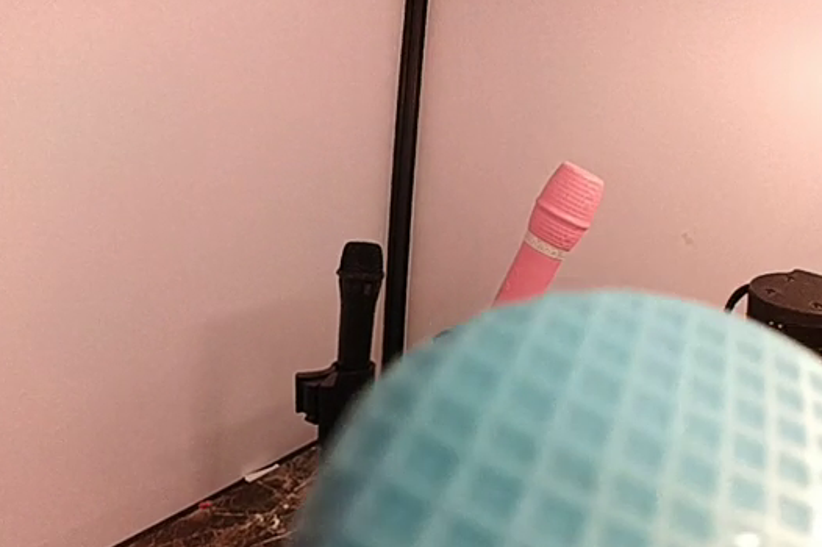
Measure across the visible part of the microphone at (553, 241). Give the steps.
True size ≈ 3.5 cm
Opposite edges: (527, 231), (570, 249)
Size in pixels = √((570 - 527)² + (249 - 231)²) = 47 px
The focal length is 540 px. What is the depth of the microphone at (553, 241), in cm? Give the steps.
Depth = focal length × true size / size in pixels = 540 × 3.5 / 47 = 40.2 cm
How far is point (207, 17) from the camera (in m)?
0.522
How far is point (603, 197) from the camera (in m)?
0.778
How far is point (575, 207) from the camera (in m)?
0.373
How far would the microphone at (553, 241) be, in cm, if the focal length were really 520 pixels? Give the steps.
Depth = focal length × true size / size in pixels = 520 × 3.5 / 47 = 38.7 cm
